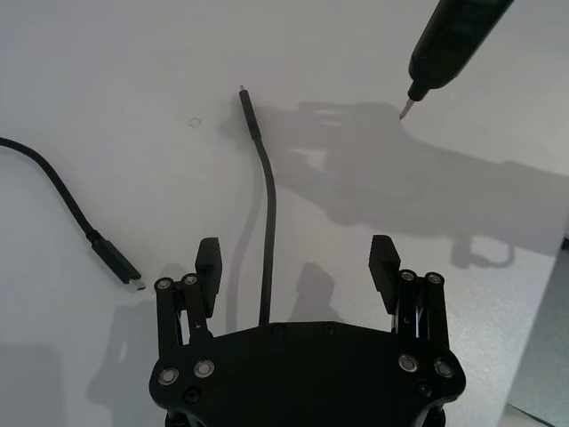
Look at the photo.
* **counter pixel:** x=108, y=72
